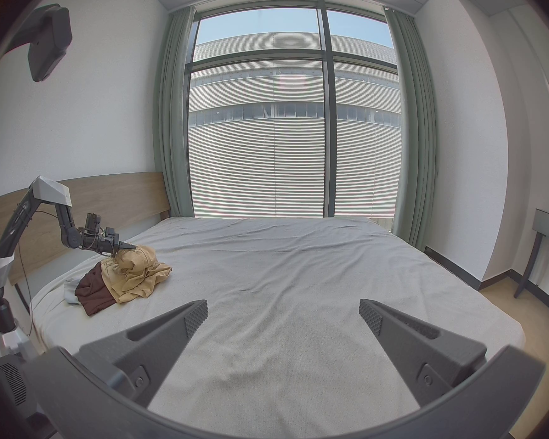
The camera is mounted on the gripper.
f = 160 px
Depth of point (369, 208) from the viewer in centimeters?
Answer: 146 centimetres.
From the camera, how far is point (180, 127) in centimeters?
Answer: 130 centimetres.
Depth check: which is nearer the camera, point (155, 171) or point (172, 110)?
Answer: Point (172, 110).
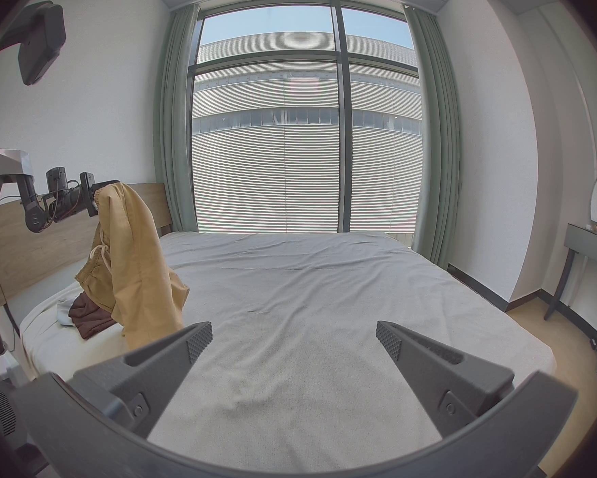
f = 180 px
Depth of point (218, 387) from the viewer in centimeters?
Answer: 28 centimetres.
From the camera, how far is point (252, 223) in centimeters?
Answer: 161 centimetres.
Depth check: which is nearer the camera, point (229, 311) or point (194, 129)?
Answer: Point (229, 311).
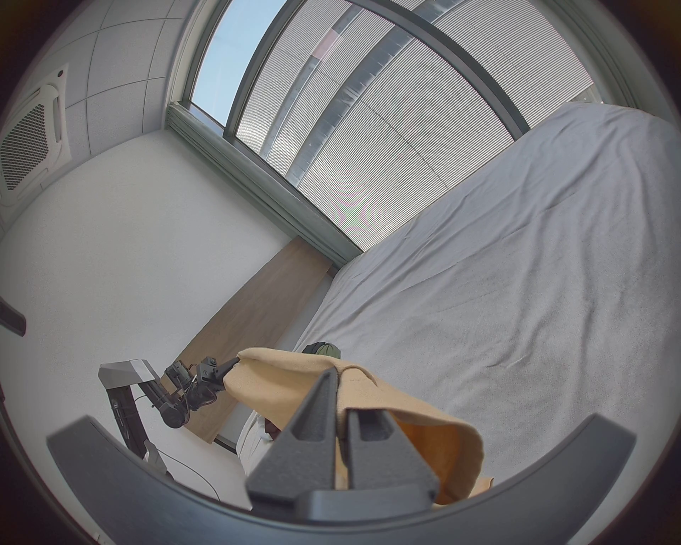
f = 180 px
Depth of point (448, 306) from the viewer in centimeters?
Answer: 39 centimetres.
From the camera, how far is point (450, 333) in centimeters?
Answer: 33 centimetres.
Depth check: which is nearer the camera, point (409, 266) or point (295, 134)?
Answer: Point (409, 266).
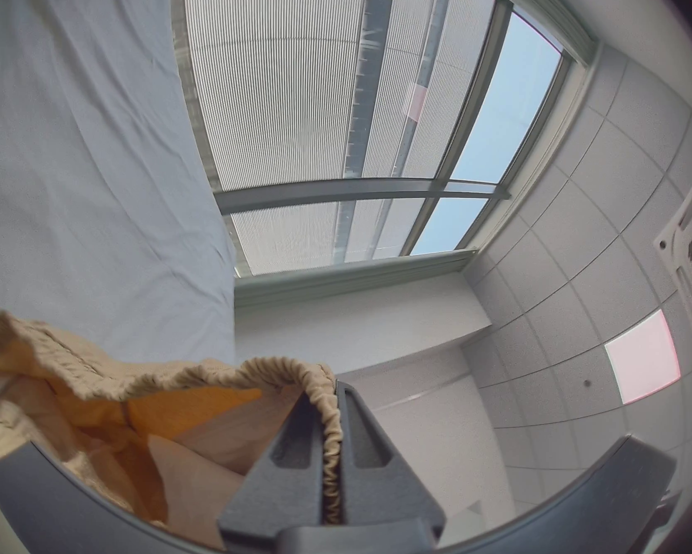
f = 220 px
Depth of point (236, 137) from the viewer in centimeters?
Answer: 95 centimetres.
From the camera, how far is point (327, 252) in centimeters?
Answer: 187 centimetres.
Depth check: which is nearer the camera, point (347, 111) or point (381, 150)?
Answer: Point (347, 111).
